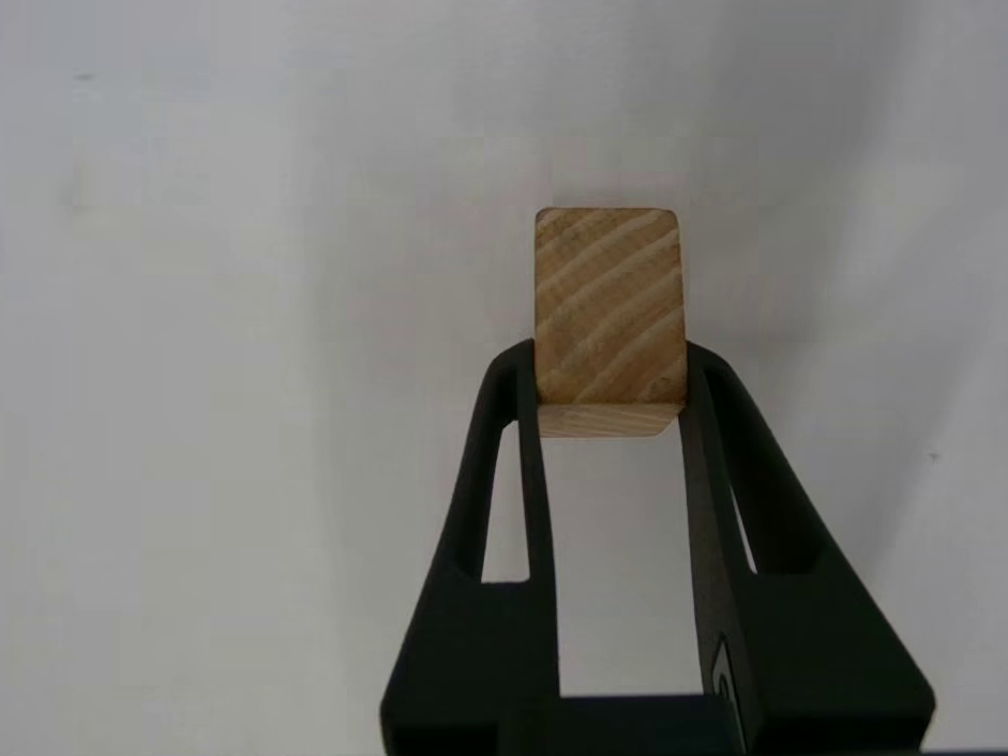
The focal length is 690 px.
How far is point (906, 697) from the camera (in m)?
0.067
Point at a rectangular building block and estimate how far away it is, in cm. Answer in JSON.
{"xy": [607, 312], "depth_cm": 11.3}
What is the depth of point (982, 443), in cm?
15.8
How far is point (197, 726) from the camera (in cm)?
25.3
